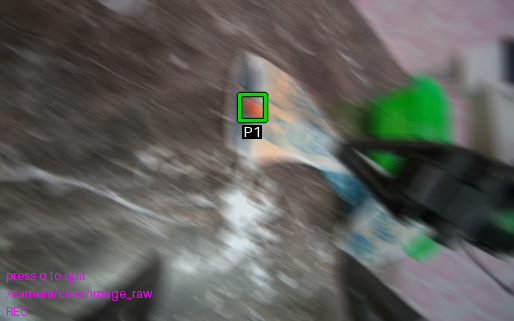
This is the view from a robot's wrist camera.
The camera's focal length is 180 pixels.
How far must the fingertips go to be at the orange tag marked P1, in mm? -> Looks like 157 millimetres.
